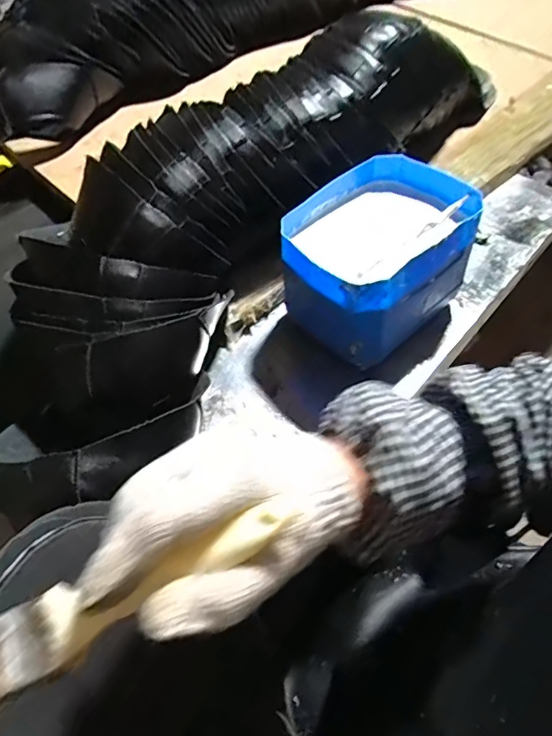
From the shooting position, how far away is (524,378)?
13.61 inches

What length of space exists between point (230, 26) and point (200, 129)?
0.506 meters

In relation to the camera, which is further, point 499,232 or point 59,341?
point 499,232

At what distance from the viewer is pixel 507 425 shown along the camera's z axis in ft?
1.026

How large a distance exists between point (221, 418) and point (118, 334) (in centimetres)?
13.2

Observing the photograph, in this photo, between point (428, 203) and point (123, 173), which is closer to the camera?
point (123, 173)

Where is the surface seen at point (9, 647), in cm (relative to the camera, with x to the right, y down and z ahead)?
(-11.5, 12.1, 21.8)

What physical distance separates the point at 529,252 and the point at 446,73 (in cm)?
24.6

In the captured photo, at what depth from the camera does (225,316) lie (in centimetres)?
56.2

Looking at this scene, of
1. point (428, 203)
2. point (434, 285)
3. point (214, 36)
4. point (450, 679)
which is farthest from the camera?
point (214, 36)

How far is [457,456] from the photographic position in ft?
0.964

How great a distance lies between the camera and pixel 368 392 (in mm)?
294

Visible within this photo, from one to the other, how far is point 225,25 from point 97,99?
268 mm

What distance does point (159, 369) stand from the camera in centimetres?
46.3

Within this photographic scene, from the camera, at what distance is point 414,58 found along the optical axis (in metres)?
0.566

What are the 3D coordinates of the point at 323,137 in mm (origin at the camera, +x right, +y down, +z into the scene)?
(50, -243, 533)

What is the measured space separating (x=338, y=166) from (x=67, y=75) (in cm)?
44.0

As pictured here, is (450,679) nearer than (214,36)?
Yes

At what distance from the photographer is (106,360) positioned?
0.435m

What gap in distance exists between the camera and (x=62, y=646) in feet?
0.699

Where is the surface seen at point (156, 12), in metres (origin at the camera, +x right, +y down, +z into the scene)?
(-0.185, -0.550, 0.781)

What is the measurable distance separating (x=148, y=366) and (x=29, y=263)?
0.560ft

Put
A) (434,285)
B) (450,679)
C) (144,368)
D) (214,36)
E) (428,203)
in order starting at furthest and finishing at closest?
1. (214,36)
2. (428,203)
3. (434,285)
4. (144,368)
5. (450,679)
